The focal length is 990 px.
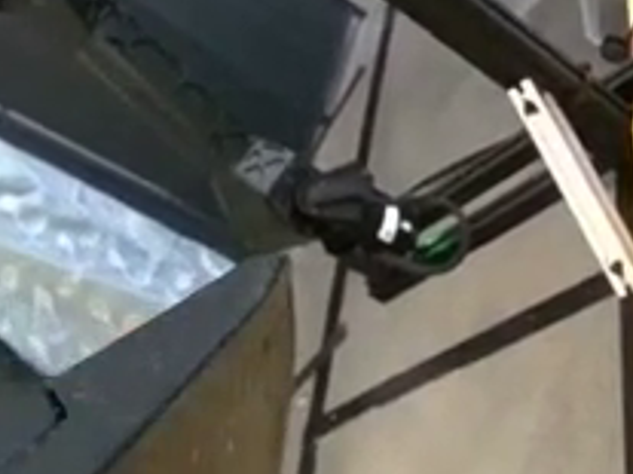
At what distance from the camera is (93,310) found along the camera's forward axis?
2.630m

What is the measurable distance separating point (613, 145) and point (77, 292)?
7.058 ft

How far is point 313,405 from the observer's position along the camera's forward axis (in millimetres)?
2729

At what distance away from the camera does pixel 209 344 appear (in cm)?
8.6

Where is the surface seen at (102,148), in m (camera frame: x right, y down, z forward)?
(-0.607, -0.266, 3.017)

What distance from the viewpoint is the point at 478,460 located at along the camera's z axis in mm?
2037

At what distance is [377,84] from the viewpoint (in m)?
3.451

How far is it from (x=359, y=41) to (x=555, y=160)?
3.035 meters

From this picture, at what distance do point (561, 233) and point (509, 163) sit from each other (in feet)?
4.627

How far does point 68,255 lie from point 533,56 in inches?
88.05

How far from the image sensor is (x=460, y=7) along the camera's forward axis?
59.9 centimetres

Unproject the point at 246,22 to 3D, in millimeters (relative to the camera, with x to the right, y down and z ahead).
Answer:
(-225, -717, 3346)

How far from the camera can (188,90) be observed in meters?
0.770

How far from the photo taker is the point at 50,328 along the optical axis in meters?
2.508

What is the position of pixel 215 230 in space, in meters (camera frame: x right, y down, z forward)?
(-0.296, -0.026, 3.167)

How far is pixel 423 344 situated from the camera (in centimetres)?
241.4
